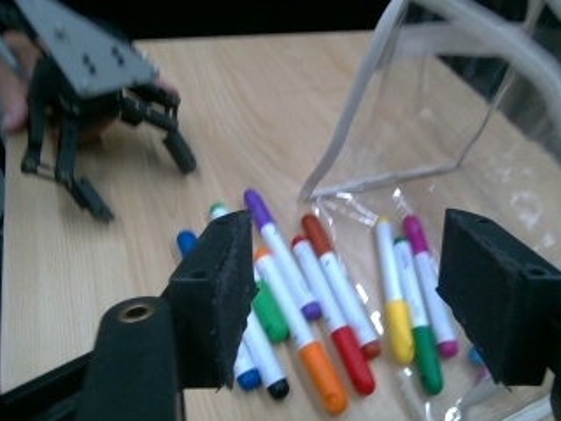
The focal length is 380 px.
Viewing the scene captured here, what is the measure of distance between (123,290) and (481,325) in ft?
0.890

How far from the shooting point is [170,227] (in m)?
0.338

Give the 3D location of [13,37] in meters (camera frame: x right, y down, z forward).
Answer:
(-0.204, -0.133, 0.311)

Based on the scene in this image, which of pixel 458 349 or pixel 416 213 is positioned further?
pixel 416 213

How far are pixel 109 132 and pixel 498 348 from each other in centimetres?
41.5

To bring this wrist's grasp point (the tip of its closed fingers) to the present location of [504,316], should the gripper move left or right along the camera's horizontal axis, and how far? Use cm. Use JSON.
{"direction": "right", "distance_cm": 2.5}

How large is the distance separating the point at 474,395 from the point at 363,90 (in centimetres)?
23.4

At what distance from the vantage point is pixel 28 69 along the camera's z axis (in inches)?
12.20

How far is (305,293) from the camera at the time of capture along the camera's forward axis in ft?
0.957

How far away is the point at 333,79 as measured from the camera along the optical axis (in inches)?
20.93

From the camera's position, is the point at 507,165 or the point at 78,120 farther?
the point at 507,165

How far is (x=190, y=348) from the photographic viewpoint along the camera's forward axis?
0.243ft

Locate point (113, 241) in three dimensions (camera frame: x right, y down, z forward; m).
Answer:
(-0.135, 0.025, 0.323)

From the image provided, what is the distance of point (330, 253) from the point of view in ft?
1.039

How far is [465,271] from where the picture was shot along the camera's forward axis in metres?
0.086

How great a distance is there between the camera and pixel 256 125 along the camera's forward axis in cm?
44.4

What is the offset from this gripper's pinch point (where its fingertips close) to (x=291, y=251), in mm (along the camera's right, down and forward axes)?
(-9, 29, 220)

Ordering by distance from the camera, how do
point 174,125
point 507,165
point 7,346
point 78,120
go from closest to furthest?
point 7,346, point 78,120, point 174,125, point 507,165

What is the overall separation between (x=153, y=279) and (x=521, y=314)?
27.8 centimetres

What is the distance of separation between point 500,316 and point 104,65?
0.291 meters

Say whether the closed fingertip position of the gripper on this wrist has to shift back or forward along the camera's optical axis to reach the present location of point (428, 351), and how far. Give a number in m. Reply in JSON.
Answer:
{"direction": "forward", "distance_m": 0.157}

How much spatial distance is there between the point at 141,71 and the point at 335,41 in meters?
0.408

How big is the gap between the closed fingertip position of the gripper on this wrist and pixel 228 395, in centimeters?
19.0

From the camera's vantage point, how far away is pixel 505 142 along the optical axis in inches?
18.85

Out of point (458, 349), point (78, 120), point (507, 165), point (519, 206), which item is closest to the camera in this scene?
point (458, 349)

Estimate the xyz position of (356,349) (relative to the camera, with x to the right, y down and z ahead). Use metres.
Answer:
(0.054, 0.099, 0.265)

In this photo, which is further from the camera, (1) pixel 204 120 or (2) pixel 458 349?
(1) pixel 204 120
